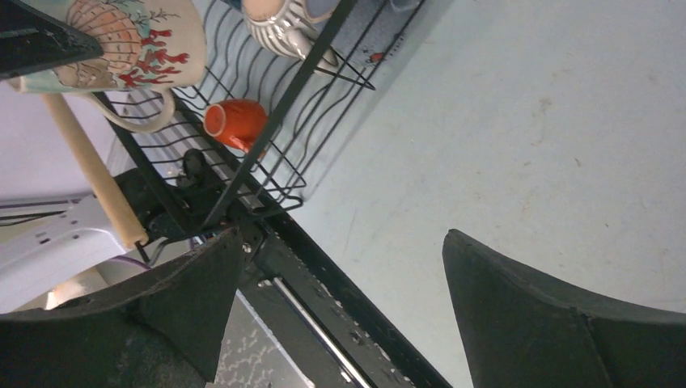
**Question:** Would a 100 millimetres advance of the gripper leave its fingertips short of the spot where they're even with the mug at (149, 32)? True or false?
**Answer:** True.

**Question:** Name the horizontal direction in the image that the mug should be moved to align with the gripper.
**Answer:** Right.

**Question:** Would going 400 millimetres forward leave the gripper's fingertips short of the orange cup? True or false?
**Answer:** False.

